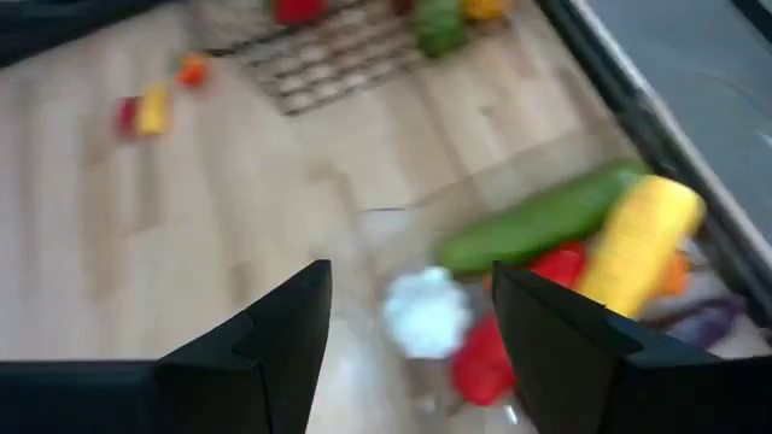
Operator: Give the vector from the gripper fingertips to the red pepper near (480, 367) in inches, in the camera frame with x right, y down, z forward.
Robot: [2.0, 3.1, 5.3]
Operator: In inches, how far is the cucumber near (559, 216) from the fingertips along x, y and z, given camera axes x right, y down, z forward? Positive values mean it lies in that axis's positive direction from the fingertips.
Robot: [4.2, -0.6, 6.0]
